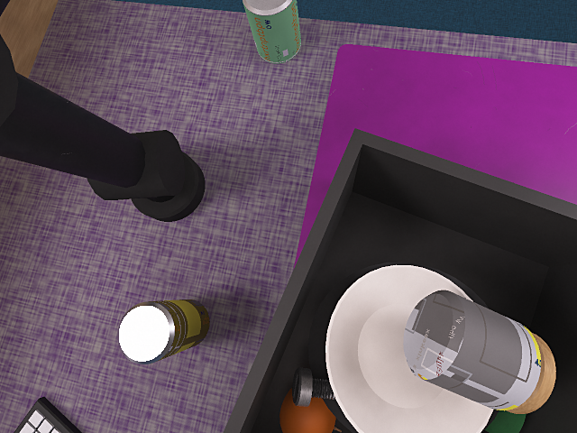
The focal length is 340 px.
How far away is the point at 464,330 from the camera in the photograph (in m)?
0.263

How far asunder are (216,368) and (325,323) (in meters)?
0.182

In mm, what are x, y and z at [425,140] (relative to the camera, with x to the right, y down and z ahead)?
(203, -112, 509)

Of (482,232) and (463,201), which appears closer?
(463,201)

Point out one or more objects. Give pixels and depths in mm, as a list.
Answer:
- bolt (309, 388): 362 mm
- can (161, 329): 373 mm
- plate (380, 362): 345 mm
- jar (478, 354): 262 mm

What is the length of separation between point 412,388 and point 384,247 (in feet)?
0.619

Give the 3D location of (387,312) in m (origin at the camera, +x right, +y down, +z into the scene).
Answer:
(0.104, 0.101, 0.363)

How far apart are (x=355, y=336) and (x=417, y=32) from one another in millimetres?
480

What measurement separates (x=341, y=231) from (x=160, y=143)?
265 millimetres

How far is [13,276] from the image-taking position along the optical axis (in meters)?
0.540

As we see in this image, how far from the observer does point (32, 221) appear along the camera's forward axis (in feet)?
1.826

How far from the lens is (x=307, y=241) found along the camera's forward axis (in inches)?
12.85

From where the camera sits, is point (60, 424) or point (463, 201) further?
point (60, 424)

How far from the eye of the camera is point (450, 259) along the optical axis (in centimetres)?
46.7

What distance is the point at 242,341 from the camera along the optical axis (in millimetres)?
479

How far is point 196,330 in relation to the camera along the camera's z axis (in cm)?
43.9

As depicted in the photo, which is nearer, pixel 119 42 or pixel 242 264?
pixel 242 264

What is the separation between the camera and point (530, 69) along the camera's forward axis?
513 mm
